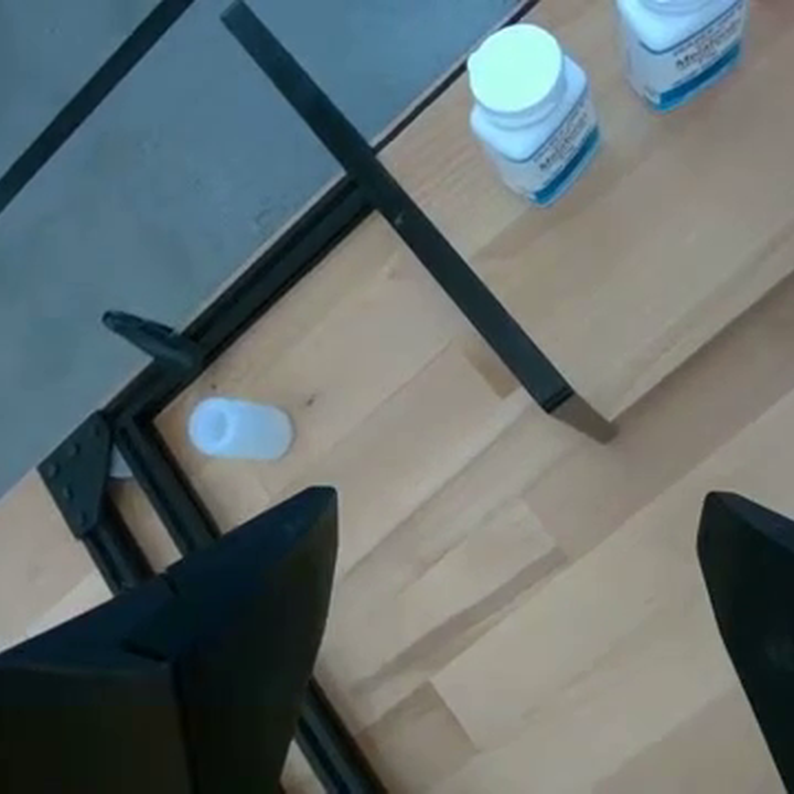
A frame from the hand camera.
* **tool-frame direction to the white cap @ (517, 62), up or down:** up
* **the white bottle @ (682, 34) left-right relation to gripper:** right
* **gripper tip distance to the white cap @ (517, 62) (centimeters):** 24.1
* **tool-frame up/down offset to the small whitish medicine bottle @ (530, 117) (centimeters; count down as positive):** -6.6
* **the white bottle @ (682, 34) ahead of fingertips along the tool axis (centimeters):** 23.8
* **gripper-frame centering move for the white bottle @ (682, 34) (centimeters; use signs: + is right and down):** (8.5, -10.0)
